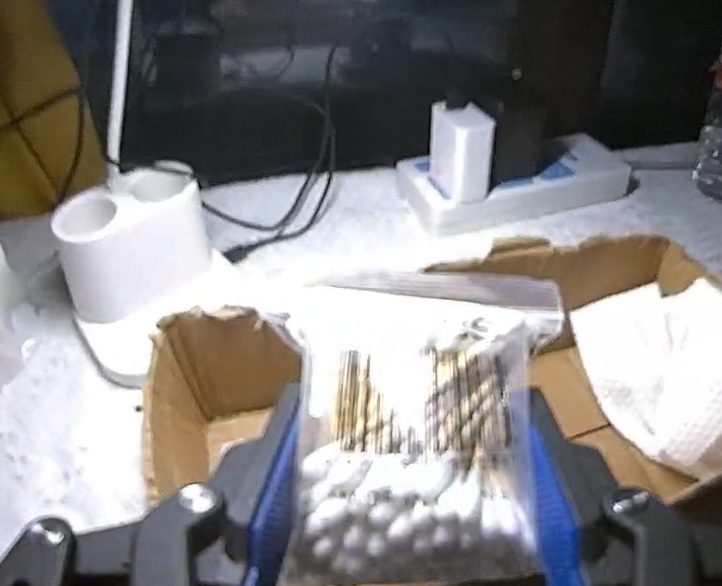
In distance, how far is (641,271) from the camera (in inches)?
10.14

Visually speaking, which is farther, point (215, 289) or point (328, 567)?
point (215, 289)

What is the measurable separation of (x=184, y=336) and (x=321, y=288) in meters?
0.100

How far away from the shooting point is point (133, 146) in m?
0.376

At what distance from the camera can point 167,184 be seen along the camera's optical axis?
0.290 metres

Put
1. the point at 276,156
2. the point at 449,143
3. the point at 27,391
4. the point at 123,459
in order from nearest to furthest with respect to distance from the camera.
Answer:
the point at 123,459
the point at 27,391
the point at 449,143
the point at 276,156

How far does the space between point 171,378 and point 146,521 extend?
13.4cm

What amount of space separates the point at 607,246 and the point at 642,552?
0.209 m

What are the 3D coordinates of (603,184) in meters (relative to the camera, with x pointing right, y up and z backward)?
(0.197, 0.088, -0.389)

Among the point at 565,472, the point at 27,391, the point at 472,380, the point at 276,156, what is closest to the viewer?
the point at 565,472

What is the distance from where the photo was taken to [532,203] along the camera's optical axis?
0.372m

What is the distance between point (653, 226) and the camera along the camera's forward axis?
37.1cm

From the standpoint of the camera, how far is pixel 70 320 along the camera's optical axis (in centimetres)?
30.0

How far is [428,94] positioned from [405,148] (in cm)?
5.1

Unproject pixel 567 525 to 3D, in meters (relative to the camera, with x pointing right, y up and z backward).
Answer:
(0.033, -0.038, -0.075)

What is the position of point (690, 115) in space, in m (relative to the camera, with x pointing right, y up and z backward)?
(0.389, 0.210, -0.509)

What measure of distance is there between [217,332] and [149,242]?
94mm

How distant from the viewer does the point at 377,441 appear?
10.4cm

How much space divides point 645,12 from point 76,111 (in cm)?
54.0

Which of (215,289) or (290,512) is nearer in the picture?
(290,512)

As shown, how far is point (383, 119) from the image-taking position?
42.9cm

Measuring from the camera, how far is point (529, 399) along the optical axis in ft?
0.372

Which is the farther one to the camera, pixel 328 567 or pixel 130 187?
pixel 130 187
